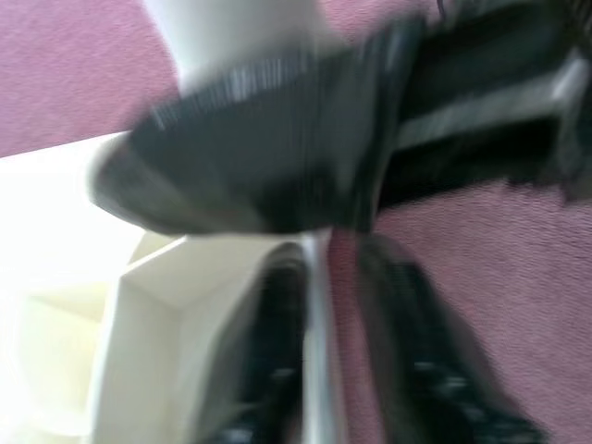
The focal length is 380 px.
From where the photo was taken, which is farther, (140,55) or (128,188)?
(140,55)

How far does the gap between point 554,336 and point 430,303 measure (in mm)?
81

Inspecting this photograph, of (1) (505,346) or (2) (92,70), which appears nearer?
(1) (505,346)

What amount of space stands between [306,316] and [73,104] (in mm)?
191

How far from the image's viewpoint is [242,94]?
0.062 metres

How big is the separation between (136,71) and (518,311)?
8.14 inches

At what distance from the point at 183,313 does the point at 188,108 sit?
111mm

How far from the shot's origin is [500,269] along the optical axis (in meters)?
0.132

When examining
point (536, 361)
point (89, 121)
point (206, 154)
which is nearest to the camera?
point (206, 154)

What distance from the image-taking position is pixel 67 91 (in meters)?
0.205

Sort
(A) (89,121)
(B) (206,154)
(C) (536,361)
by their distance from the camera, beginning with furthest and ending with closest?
(A) (89,121) > (C) (536,361) > (B) (206,154)

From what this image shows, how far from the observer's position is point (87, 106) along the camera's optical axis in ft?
0.647

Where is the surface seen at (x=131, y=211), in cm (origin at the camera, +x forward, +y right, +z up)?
(8.0, -3.6, 0.1)

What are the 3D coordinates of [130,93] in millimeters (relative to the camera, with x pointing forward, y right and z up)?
(194, -87, 63)

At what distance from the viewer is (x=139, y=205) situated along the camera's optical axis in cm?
7.7

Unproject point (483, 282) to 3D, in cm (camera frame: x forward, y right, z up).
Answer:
(13.2, 6.4, -2.3)

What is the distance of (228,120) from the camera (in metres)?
0.063

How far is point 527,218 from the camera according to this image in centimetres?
13.5

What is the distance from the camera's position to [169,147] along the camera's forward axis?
0.218 ft

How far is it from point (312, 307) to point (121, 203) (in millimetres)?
47

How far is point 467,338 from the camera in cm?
6.5

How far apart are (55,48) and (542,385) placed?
0.292 meters
